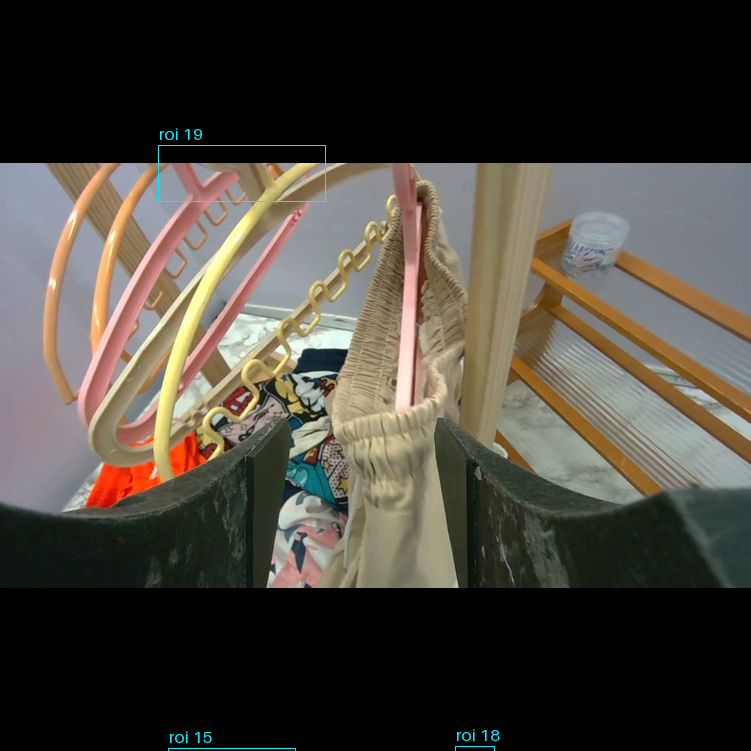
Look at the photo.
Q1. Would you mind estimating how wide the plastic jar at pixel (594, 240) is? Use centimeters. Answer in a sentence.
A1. It's about 5.7 cm across.

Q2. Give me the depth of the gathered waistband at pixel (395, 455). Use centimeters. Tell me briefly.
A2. About 15.7 cm from the camera.

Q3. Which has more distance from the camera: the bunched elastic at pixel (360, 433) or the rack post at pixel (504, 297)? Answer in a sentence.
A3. I think the rack post.

